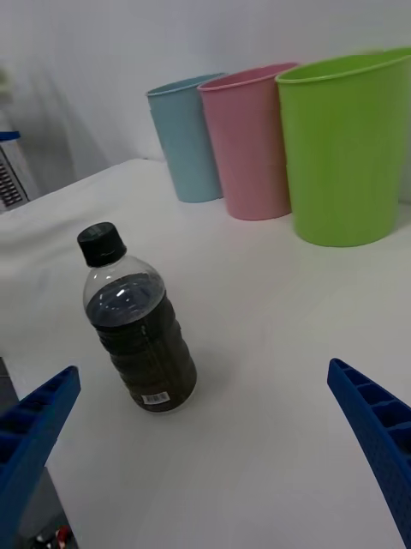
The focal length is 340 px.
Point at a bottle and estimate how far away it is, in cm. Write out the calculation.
Position in the image: (137, 322)
Endpoints: (98, 334), (168, 299)
Apparent span = √((168 - 98)² + (334 - 299)²) = 78 px
Actual span ≈ 6.2 cm
Depth = focal length × actual span / apparent span = 340 × 6.2 / 78 = 27.0 cm
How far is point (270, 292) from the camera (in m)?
0.435
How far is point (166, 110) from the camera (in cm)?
62.0
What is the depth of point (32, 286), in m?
0.584
